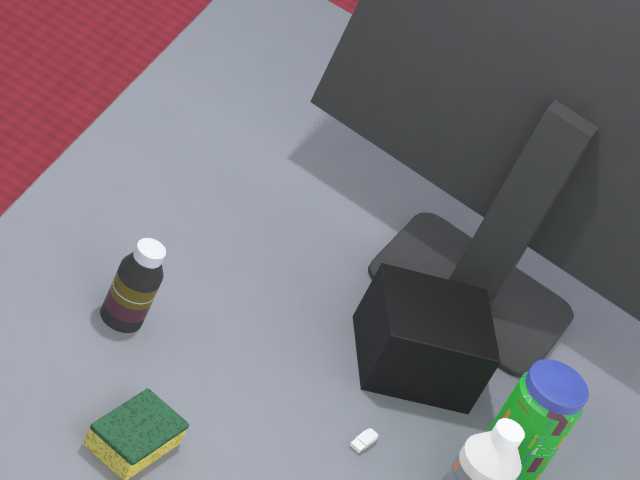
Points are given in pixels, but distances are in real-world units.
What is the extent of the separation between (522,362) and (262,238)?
31.9 centimetres

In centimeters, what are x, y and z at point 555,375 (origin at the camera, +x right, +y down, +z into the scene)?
(23.4, 13.5, 202.0)

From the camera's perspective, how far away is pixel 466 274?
227.5 cm

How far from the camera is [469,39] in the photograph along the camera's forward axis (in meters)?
2.173

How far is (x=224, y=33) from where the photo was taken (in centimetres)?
252.6

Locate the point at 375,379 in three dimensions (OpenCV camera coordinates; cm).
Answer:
(5.8, 14.6, 212.2)

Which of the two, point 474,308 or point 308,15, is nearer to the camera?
point 474,308

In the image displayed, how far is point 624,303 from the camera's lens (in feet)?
7.314

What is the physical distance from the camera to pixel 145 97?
2366 millimetres

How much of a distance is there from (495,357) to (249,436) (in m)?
0.282

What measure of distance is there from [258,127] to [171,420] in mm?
554

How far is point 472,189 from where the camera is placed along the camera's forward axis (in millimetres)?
2254

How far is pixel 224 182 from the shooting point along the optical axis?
7.560 ft

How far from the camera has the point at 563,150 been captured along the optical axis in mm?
2149

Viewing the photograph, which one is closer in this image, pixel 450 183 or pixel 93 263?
pixel 93 263

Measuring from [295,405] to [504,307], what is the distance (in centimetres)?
34.6

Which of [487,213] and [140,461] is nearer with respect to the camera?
[140,461]
